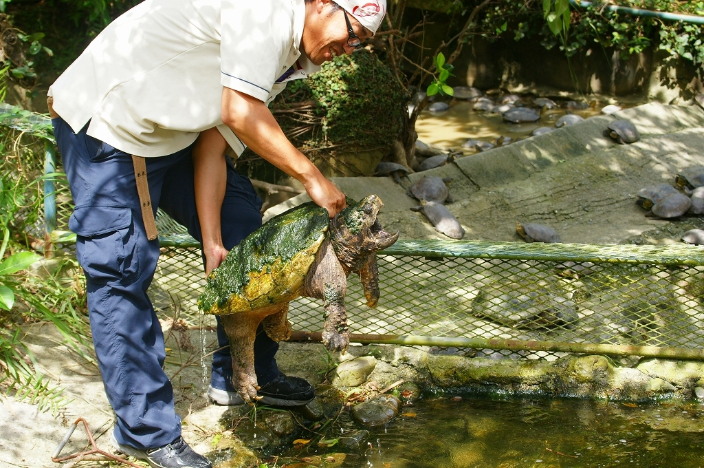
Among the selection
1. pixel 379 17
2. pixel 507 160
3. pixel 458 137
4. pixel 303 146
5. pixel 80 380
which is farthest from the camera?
pixel 458 137

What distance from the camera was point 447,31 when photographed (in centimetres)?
832

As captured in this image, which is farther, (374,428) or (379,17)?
(374,428)

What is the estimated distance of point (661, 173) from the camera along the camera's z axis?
6.04 m

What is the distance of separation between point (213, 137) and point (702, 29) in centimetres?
644

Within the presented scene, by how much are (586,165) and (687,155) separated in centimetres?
120

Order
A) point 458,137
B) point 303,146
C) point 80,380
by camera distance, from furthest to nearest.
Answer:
point 458,137 → point 303,146 → point 80,380

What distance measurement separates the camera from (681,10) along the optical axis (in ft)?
23.1

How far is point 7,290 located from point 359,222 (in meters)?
1.33

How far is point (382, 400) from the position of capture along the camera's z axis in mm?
2887

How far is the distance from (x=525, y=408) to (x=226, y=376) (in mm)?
1379

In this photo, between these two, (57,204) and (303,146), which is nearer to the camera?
(57,204)

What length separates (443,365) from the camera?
3.06 meters

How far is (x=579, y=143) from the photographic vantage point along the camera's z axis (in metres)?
6.27

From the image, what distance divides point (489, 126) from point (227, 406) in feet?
18.6

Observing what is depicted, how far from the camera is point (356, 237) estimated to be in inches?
81.6

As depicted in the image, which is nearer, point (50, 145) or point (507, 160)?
point (50, 145)

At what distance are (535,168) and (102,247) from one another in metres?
4.61

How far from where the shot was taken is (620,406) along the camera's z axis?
297cm

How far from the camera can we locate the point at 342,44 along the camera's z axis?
206 cm

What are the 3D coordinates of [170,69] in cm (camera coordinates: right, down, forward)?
(-58, -53, 204)

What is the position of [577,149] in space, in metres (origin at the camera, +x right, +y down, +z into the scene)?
(2.20, -0.83, 6.21)

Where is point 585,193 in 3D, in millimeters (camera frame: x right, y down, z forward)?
(2049, -359, 5605)
